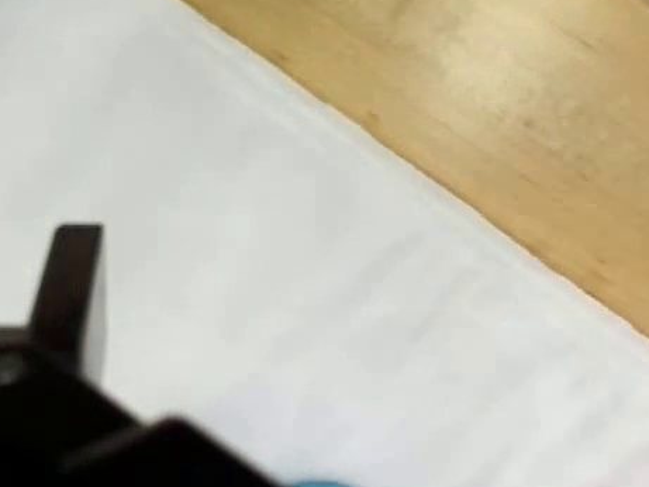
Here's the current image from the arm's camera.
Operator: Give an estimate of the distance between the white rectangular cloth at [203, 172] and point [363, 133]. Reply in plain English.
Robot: It comes to 5.1 centimeters.
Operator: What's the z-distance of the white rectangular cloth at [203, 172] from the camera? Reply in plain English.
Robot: The camera is 31.9 centimeters from the white rectangular cloth at [203, 172].
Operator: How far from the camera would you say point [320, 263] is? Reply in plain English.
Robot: That's 33.7 centimeters.
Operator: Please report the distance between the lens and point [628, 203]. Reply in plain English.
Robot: Close to 33.7 centimeters.
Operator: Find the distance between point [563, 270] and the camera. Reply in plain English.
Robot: It's 34.8 centimeters away.
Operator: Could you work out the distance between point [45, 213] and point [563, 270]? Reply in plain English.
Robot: Best guess: 16.8 centimeters.
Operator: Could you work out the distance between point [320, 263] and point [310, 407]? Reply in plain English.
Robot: About 5.7 centimeters, straight-line.
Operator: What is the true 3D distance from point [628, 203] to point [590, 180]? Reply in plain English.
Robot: I get 1.5 centimeters.
